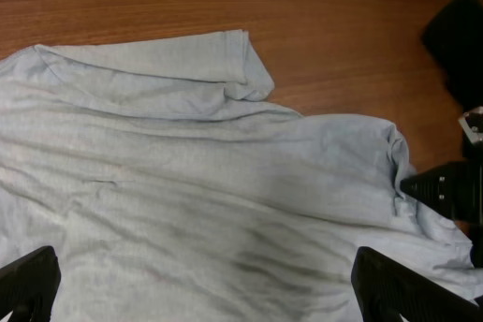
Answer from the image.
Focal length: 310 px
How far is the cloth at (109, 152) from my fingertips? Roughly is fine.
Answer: Something like 9 in.
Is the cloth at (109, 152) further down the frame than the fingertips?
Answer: No.
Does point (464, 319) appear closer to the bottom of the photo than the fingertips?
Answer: Yes.
